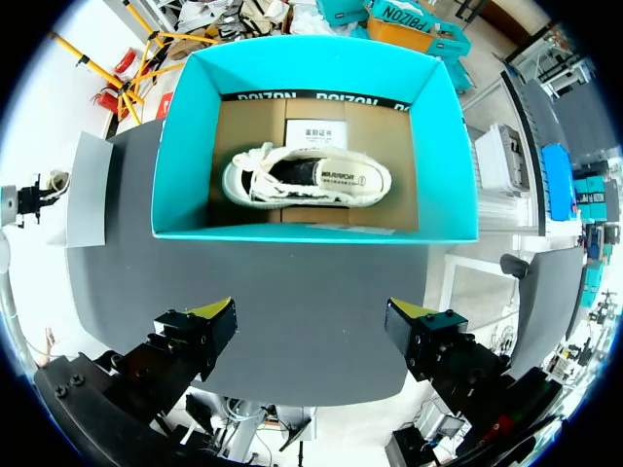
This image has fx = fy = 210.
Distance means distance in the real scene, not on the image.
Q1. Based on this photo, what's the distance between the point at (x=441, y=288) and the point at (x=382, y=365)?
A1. It's about 37.8in.

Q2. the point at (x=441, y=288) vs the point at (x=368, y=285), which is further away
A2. That would be the point at (x=441, y=288).

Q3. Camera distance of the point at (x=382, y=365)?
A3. 14.0in from the camera.

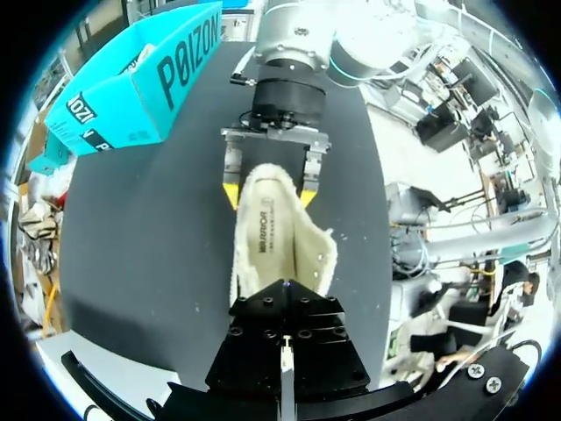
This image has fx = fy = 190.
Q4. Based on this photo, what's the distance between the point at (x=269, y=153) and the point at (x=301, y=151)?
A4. It's about 2.2in.

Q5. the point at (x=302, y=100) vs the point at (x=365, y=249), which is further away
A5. That would be the point at (x=365, y=249).

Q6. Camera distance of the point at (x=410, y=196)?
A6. 35.4in from the camera.

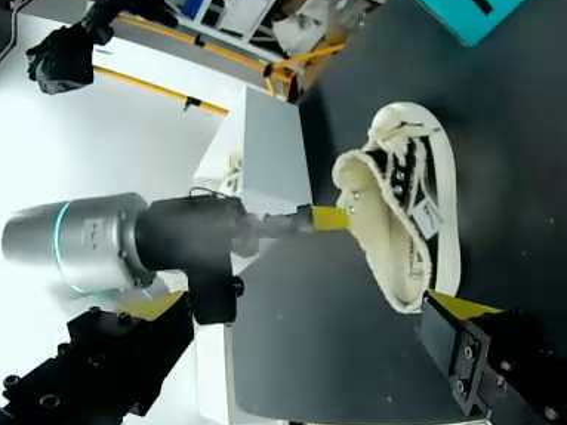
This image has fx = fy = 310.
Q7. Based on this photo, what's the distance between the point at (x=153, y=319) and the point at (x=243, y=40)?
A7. It's about 101.5in.

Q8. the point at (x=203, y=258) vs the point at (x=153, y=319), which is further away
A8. That would be the point at (x=203, y=258).

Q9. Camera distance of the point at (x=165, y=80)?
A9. 81.6in from the camera.

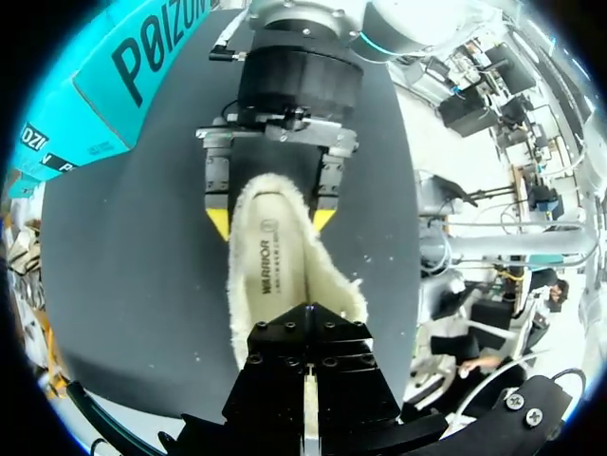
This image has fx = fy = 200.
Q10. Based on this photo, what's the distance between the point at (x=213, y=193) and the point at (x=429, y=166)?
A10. It's about 66.5in.

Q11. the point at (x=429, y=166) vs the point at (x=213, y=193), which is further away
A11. That would be the point at (x=429, y=166).

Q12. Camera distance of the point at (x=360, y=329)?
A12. 3.2in from the camera.

